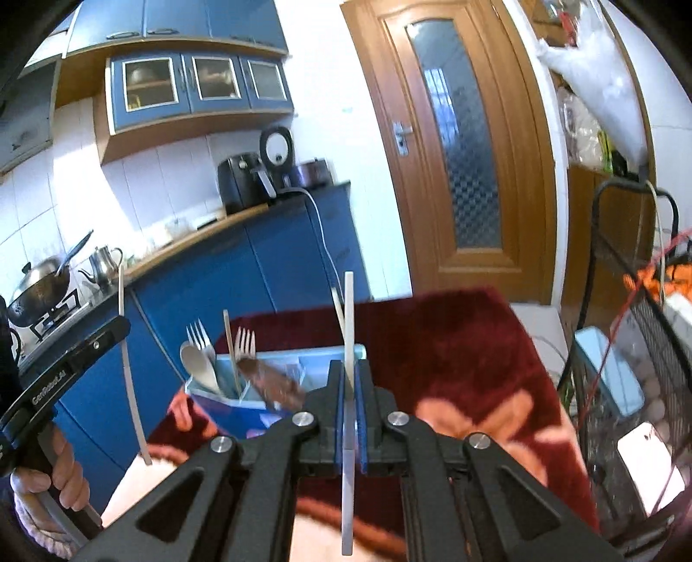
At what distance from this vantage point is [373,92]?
3.471 feet

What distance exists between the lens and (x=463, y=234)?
1.28 metres

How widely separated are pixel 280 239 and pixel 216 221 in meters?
0.31

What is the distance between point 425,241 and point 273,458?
1453 mm

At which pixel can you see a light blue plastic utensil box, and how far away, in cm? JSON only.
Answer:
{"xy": [298, 361], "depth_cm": 25.3}

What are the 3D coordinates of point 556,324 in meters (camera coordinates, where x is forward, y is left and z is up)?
(1.060, -1.094, -0.127)

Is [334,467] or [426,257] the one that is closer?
[334,467]

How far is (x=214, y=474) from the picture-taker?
5.3 centimetres

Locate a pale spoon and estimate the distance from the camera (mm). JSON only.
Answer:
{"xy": [197, 364], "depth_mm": 256}

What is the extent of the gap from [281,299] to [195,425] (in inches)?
30.08

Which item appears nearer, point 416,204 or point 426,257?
point 416,204

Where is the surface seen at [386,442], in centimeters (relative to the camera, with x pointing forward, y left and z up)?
(7.3, -1.2, -4.4)

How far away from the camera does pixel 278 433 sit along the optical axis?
0.07 metres

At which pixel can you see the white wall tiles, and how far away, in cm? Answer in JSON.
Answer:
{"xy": [142, 190], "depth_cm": 89.3}

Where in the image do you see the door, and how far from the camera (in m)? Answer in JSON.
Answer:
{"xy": [459, 142], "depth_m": 1.036}

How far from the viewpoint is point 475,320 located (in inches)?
15.05

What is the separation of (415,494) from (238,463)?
49 mm

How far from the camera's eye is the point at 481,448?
0.06 metres

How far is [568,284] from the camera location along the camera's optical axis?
0.94 m

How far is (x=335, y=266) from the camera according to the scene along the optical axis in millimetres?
1408

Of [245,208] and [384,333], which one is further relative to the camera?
[245,208]
